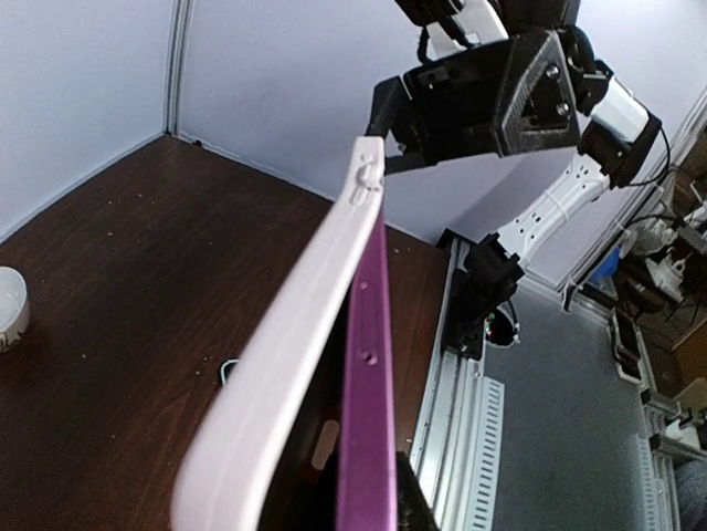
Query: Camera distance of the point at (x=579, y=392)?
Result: Around 0.574 m
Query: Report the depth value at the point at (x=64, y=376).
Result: Around 0.334 m
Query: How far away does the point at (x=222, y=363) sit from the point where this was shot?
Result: Around 0.429 m
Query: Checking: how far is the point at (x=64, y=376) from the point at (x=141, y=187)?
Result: Around 0.395 m
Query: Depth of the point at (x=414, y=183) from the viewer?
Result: Around 0.741 m
